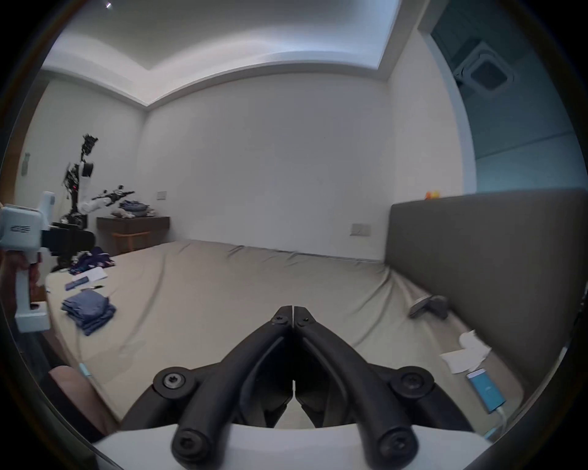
distance camera pixel x=424, y=154
Options: 157 cm | 83 cm | 44 cm
=> 83 cm
distance camera pixel x=228, y=245
Options: 52 cm | 89 cm | 152 cm
=> 152 cm
distance camera pixel x=348, y=237
Options: 143 cm | 97 cm | 66 cm | 45 cm
=> 143 cm
distance camera pixel x=270, y=273
Options: 136 cm | 97 cm
=> 97 cm
distance camera pixel x=299, y=183
Options: 143 cm | 283 cm | 72 cm | 37 cm
=> 143 cm
distance camera pixel x=337, y=269
Options: 113 cm | 229 cm
=> 113 cm
